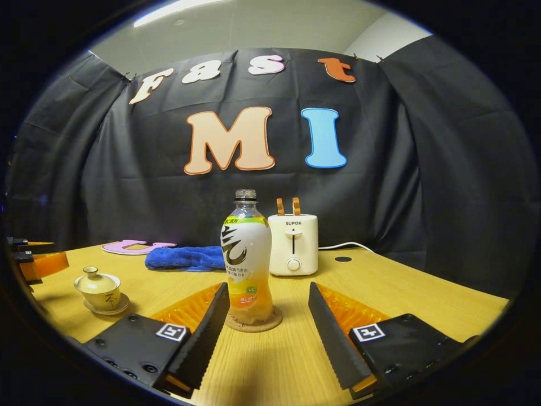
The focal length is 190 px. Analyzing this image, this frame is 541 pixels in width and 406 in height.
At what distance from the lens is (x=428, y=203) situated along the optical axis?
0.692 meters

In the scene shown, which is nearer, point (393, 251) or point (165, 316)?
point (165, 316)

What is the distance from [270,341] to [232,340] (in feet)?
0.172

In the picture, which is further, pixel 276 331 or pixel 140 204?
pixel 140 204

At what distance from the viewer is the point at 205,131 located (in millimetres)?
758

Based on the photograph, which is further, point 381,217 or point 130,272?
point 381,217

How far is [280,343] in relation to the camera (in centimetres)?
17.2

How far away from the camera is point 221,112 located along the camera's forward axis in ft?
2.523

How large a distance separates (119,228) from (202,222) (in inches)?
21.96

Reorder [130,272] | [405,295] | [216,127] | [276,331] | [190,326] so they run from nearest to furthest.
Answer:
[190,326], [276,331], [405,295], [130,272], [216,127]

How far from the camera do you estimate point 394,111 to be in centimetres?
77.6

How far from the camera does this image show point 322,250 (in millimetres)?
746

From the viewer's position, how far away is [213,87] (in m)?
0.783

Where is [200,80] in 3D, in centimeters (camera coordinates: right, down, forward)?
(-42.3, -83.6, 79.3)

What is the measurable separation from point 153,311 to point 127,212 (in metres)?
0.854

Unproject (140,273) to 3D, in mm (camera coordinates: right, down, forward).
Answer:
(-376, 227, 385)

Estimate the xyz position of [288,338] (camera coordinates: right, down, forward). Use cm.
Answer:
(2.5, 21.3, 18.5)

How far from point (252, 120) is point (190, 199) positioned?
512 millimetres

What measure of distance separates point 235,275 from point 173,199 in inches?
30.13

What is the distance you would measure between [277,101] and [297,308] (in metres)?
0.955

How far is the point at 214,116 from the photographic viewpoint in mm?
760

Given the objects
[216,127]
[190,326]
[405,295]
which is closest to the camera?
[190,326]

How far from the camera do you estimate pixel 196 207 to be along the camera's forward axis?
0.812 metres
